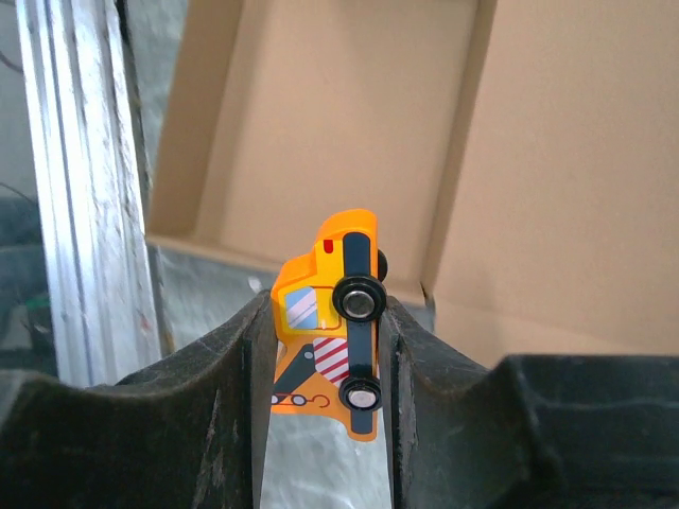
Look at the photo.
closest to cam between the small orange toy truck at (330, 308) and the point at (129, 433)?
The point at (129, 433).
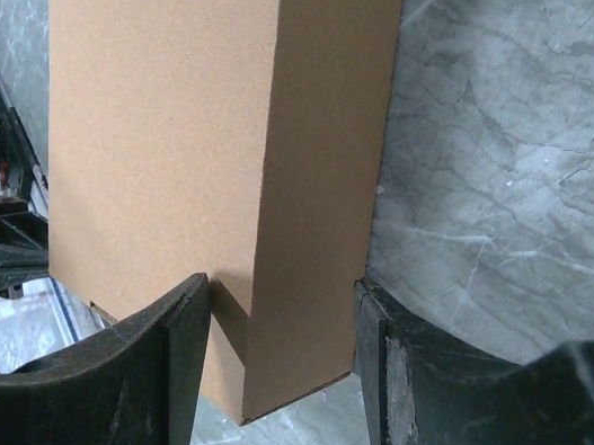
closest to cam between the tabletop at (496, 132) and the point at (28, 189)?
The tabletop at (496, 132).
